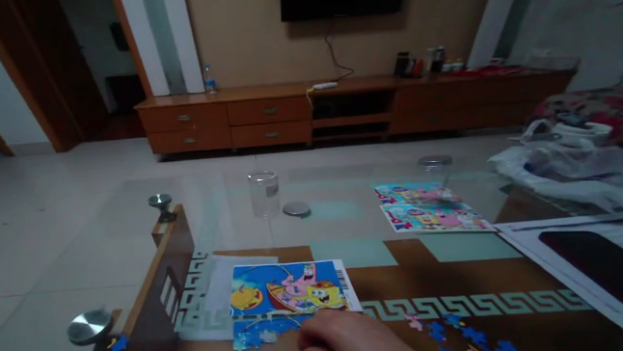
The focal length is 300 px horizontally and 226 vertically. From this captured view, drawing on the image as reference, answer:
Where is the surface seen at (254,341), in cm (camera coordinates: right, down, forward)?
(-6.5, 25.2, 32.8)

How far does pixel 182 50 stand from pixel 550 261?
1966mm

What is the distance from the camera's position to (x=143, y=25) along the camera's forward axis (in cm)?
156.5

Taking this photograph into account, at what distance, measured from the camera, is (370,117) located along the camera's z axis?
1.837 meters

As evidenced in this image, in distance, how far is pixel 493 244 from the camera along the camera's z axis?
52.8cm

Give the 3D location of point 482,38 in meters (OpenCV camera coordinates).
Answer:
(0.996, -1.091, 2.093)

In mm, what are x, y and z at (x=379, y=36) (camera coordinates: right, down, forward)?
(384, -1090, 1946)

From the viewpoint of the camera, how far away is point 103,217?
1097mm

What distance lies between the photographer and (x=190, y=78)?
1796 mm

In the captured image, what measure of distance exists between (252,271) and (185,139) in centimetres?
145.7

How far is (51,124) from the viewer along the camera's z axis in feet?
5.889

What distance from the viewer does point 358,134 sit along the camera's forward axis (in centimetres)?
191.3

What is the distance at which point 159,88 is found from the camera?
1.766 metres

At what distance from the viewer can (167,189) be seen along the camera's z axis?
1441 millimetres
